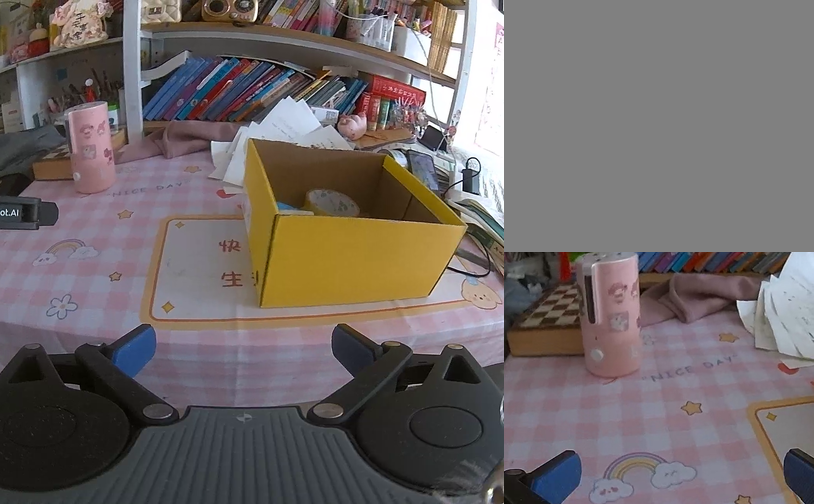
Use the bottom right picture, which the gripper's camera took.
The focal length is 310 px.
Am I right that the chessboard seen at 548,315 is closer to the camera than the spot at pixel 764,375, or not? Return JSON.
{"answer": false}

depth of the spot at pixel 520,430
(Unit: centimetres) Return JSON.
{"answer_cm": 35.5}

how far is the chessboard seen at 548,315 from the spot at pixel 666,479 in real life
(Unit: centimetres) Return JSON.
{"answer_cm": 36.2}

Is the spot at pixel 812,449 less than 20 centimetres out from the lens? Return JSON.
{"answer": false}

